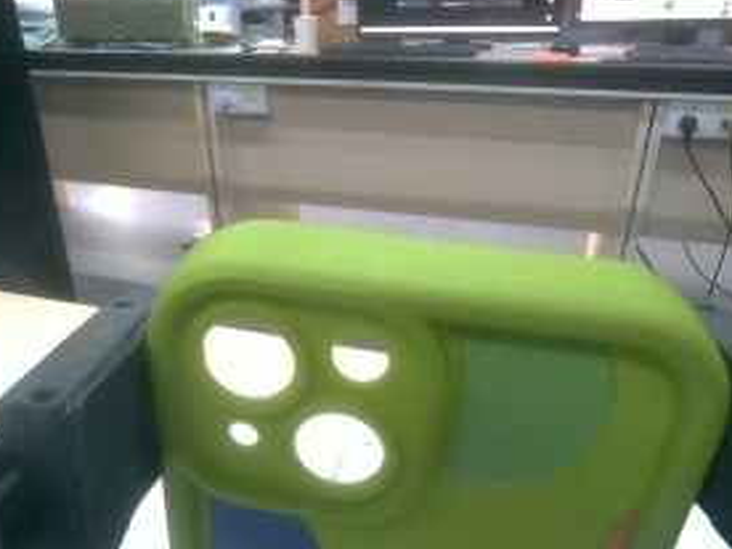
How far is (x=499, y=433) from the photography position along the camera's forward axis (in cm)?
7.9

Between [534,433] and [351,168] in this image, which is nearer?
[534,433]

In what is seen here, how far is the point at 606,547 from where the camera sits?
82mm

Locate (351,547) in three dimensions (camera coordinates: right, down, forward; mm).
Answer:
(-2, 42, 87)

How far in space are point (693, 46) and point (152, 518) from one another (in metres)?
1.822

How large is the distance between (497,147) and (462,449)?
1515 millimetres

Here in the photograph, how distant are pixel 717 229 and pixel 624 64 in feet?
2.206

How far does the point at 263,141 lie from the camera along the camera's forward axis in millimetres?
1676

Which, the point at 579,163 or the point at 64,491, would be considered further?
the point at 579,163

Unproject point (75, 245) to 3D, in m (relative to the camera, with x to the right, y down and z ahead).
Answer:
(-1.161, -0.116, 2.271)

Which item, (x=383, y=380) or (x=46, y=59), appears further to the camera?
(x=46, y=59)

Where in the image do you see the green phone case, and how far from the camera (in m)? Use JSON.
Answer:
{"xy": [441, 446], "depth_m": 0.080}

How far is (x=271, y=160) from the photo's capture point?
1.700m

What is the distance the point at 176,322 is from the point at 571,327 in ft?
0.168

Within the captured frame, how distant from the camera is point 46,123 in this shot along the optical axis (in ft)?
5.989

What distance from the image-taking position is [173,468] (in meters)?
0.086

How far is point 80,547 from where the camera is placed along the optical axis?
68mm

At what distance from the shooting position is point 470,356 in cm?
7.6
